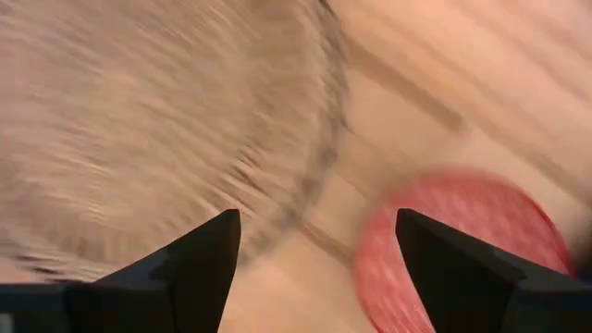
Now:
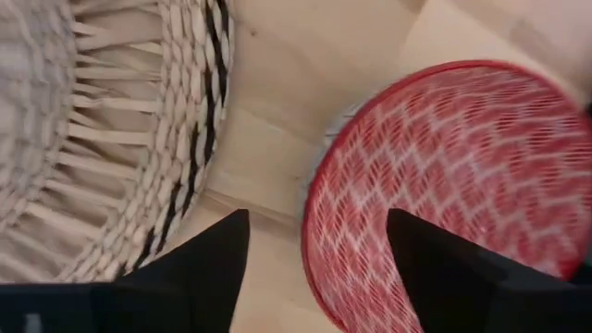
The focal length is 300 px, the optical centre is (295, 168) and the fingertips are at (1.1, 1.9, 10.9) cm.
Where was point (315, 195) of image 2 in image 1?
[369, 240]
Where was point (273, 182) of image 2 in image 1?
[341, 222]
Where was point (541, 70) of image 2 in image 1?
[557, 189]
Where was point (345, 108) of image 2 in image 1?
[400, 188]
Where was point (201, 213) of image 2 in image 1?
[293, 231]
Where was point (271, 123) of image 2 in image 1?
[351, 185]
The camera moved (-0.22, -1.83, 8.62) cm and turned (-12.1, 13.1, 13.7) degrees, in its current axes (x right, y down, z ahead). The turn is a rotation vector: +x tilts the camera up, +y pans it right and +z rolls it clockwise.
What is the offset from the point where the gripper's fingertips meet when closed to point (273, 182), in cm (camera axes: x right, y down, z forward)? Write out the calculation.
In image 1: (341, 222)
Lens distortion: small
Without the rotation = (341, 222) rotated by (12.1, -13.1, -13.7) degrees = (276, 154)
Disparity in y = 154 - 182 = -28 px
Pixels from centre = 154 - 168 = -14 px
Depth = (focal length * move down - pixels from centre * move ahead) / disparity = (300 * (-1.83) - (-14) * 8.62) / (-28) = (-549 - (-120.68)) / (-28) = -428.32 / (-28) = 15.3 cm
Right of the camera = (x - centre x) * depth / focal length = (273 - 295) * 15.3 / 300 = -1.1 cm
Down from the camera = (y - centre y) * depth / focal length = (182 - 168) * 15.3 / 300 = 0.7 cm
From the fingertips = (right, down, depth) - fingertips = (-1.1, 0.7, 15.3) - (1.1, 1.9, 10.9) = (-2.2, -1.2, 4.4) cm
Between the fingers? no
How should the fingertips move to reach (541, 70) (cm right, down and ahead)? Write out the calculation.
In image 1: (557, 189)
Lens distortion: small
Without the rotation = (557, 189) rotated by (12.1, -13.1, -13.7) degrees = (451, 80)
Disparity in x = 451 - 541 = -90 px
Pixels from centre = 451 - 295 = 156 px
Depth = (focal length * move right - pixels from centre * move ahead) / disparity = (300 * (-0.22) - 156 * 8.62) / (-90) = (-66 - 1344.72) / (-90) = -1410.72 / (-90) = 15.7 cm
Right of the camera = (x - centre x) * depth / focal length = (541 - 295) * 15.7 / 300 = 12.9 cm
Down from the camera = (y - centre y) * depth / focal length = (70 - 168) * 15.7 / 300 = -5.1 cm
From the fingertips = (right, down, depth) - fingertips = (12.9, -5.1, 15.7) - (1.1, 1.9, 10.9) = (11.8, -7.0, 4.8) cm
Between the fingers? no
